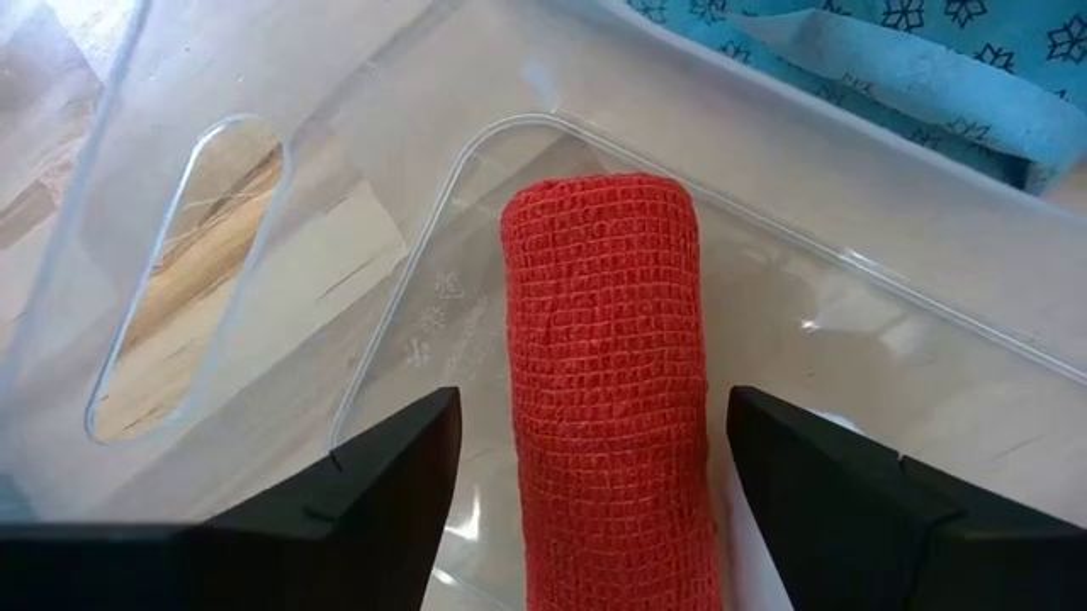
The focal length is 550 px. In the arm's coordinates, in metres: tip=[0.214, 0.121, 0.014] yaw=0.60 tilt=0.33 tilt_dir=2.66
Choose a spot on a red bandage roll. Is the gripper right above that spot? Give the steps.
Red bandage roll: at (607, 367)
Where the gripper would land: (599, 406)
Gap right in the image ≈ 0.002 m
Gap up in the image ≈ 0.010 m
Image right, in the arm's axes = (cos(yaw), sin(yaw)) = (cos(0.60), sin(0.60)) = (0.825, 0.565)
Image up, in the arm's axes = (-sin(yaw), cos(yaw)) = (-0.565, 0.825)
Move = gap right × image right + gap up × image up = 0.002 × (0.825, 0.565) + 0.010 × (-0.565, 0.825) = (-0.004, 0.009) m
New position = tip + move = (0.214, 0.121) + (-0.004, 0.009) = (0.210, 0.130) m
Length of the move = √((-0.004)² + 0.009²) = 0.010 m
Lined up (within 0.02 m)? 0.010 < 0.02, so yes
